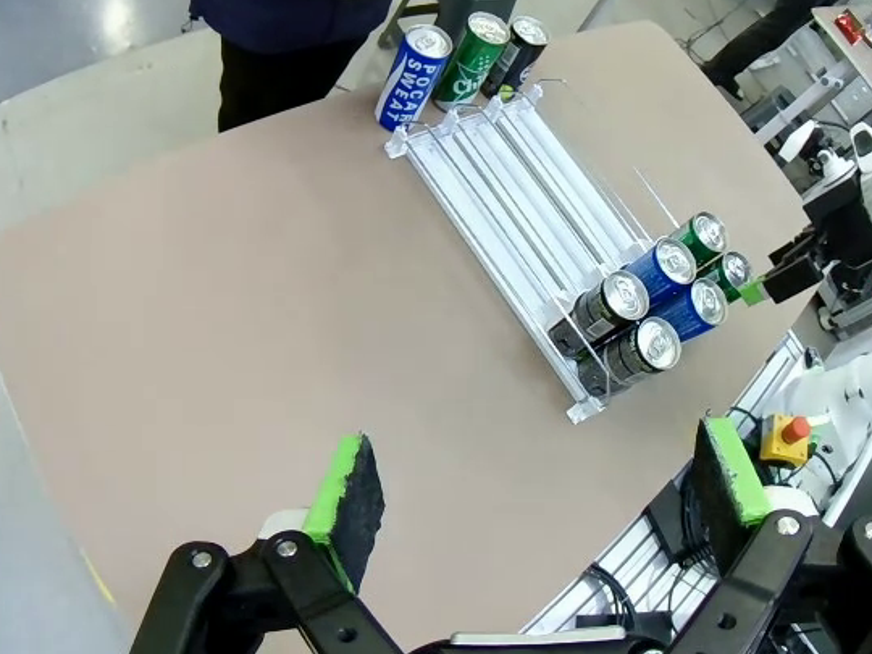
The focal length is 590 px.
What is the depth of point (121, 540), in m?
0.387
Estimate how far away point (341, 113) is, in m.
0.655
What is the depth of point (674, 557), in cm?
74.1
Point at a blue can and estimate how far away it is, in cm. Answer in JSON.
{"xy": [425, 47], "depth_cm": 57.8}
